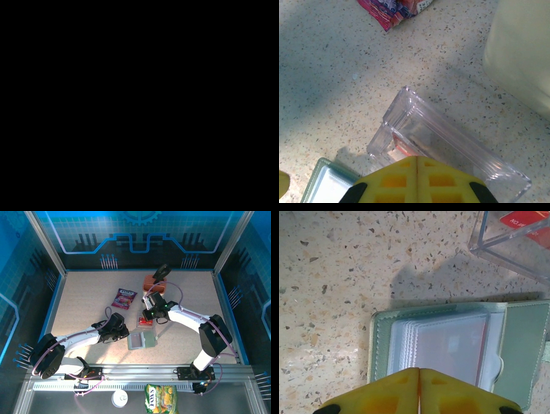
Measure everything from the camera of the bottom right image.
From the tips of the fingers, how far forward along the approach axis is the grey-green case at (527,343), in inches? approx. 3.4 in
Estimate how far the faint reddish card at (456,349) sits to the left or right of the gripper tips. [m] right 0.022 m
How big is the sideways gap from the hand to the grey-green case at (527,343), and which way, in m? right 0.087 m
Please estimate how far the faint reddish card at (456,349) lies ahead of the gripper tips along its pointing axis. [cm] approx. 4.6 cm
